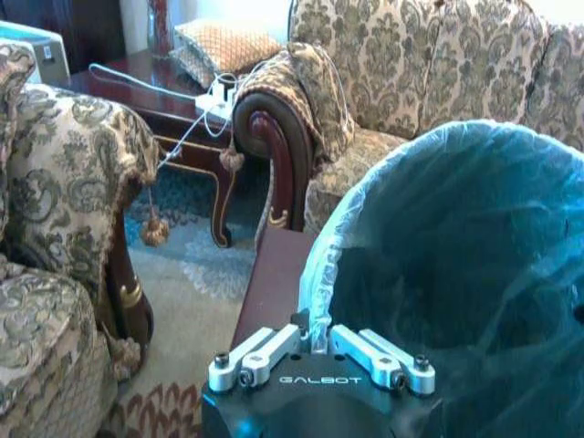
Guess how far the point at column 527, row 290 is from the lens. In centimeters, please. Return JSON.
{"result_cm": 25.9}

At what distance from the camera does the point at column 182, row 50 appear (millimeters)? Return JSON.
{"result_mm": 1583}

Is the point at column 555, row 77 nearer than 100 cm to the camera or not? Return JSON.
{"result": false}

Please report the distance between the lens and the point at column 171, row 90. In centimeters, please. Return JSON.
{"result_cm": 141.6}

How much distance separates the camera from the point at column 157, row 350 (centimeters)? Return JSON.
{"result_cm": 110.8}

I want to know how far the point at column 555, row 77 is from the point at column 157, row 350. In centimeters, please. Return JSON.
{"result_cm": 205.1}

